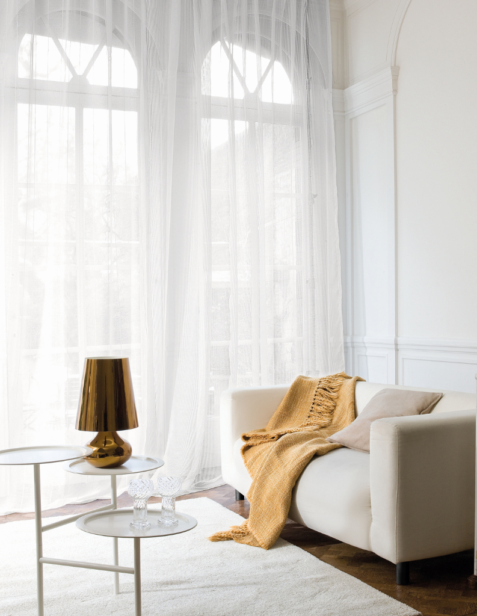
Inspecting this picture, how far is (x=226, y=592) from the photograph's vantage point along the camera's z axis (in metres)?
2.25

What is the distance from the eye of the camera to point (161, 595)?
87.7 inches

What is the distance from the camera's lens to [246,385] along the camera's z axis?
160 inches

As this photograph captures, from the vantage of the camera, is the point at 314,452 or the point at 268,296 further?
the point at 268,296

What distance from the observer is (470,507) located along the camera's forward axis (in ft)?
7.81

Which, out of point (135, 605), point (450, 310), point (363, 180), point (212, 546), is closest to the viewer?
point (135, 605)

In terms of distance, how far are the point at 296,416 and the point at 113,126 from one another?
197 centimetres

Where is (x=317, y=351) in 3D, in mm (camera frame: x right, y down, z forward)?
(527, 288, 4246)

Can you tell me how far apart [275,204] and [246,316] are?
77cm

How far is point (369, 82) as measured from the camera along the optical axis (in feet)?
13.8

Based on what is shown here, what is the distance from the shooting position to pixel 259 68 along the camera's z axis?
4133 millimetres

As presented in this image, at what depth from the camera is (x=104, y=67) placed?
3.71 meters

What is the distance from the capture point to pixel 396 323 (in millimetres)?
3988

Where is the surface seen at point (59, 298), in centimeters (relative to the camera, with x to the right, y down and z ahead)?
(-101, -5, 357)

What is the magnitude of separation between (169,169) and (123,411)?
2044mm

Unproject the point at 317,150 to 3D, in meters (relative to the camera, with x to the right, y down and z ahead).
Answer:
(0.54, -1.07, 4.30)

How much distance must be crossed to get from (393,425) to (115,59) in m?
2.71

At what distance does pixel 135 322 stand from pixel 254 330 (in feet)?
2.53

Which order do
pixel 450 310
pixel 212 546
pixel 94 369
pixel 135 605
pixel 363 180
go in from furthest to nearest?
pixel 363 180 > pixel 450 310 > pixel 212 546 > pixel 94 369 > pixel 135 605

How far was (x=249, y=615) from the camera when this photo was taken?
2.07 meters

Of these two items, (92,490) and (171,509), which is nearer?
(171,509)

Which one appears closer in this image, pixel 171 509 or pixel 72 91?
pixel 171 509

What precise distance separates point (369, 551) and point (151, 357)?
5.50 ft
